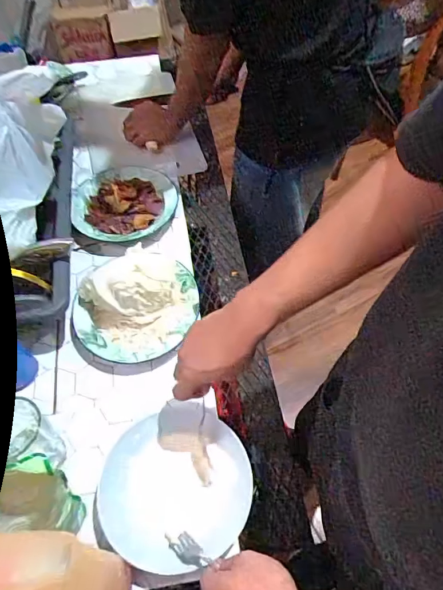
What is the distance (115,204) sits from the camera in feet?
2.77

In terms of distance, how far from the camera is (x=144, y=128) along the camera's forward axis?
37.95 inches

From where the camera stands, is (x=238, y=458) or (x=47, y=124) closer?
(x=238, y=458)

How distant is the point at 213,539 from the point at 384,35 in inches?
31.78

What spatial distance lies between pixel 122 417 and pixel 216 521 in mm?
207

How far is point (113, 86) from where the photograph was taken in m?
1.16

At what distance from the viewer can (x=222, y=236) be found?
0.86 m

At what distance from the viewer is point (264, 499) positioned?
59.2 centimetres

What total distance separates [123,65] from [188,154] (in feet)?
1.30

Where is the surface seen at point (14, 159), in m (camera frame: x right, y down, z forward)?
(-0.331, -0.217, 0.689)

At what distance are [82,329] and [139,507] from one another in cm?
29.8

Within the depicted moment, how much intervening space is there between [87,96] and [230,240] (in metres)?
0.61

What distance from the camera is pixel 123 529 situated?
54.0cm

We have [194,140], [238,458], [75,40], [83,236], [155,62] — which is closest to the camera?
[238,458]

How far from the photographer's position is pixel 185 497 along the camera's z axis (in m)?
0.58

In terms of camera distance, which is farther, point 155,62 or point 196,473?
point 155,62

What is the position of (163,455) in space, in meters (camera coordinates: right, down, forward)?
(-0.081, 0.227, 0.610)

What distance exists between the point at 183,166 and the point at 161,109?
0.15 meters

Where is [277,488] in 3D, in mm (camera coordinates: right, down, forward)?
(79, 272, 605)

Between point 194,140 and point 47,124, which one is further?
point 194,140

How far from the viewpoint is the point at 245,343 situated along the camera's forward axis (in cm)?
47.2

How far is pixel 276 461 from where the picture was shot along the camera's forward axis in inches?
24.84

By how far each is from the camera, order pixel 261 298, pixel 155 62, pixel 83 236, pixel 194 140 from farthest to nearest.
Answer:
1. pixel 155 62
2. pixel 194 140
3. pixel 83 236
4. pixel 261 298
